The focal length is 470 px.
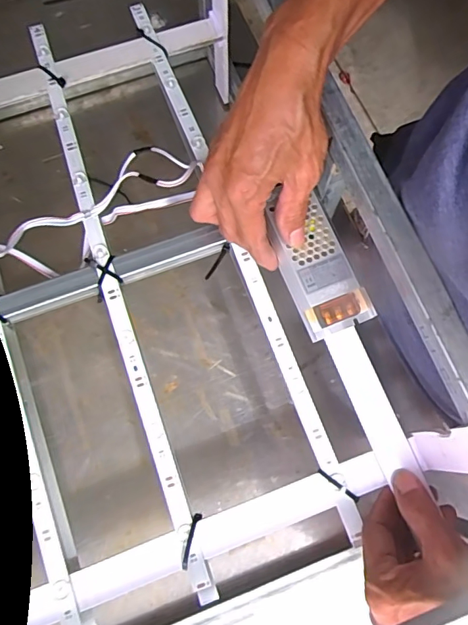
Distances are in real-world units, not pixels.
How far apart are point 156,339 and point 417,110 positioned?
1326mm

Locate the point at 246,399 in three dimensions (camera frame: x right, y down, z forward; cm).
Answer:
(1.3, 8.7, 47.1)

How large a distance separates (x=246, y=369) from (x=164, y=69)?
30.5 cm

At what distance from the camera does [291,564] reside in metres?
0.42

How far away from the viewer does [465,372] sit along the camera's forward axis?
0.27 meters

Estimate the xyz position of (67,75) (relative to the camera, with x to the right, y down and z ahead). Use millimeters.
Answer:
(-162, -229, 451)

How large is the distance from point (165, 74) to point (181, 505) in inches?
15.21

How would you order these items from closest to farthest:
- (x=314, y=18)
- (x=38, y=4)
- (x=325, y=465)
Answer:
(x=314, y=18), (x=325, y=465), (x=38, y=4)

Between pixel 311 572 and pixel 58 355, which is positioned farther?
pixel 58 355

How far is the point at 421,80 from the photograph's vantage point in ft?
4.67

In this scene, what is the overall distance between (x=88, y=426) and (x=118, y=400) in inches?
1.50

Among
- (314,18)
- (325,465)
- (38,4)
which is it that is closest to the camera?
(314,18)

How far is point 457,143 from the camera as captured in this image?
0.26 metres

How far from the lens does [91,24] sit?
60.6 centimetres

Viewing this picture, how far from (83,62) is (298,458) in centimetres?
44.3

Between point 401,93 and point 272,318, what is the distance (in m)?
1.34

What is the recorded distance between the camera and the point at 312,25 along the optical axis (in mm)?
272

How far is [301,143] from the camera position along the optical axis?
0.30 metres

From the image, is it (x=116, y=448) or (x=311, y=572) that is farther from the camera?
(x=116, y=448)

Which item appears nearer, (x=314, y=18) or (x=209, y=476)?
(x=314, y=18)

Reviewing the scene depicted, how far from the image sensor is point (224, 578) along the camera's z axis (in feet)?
1.37

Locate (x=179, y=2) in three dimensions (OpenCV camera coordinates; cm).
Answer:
(-7.2, -40.8, 61.4)

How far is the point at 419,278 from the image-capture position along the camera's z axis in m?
0.29
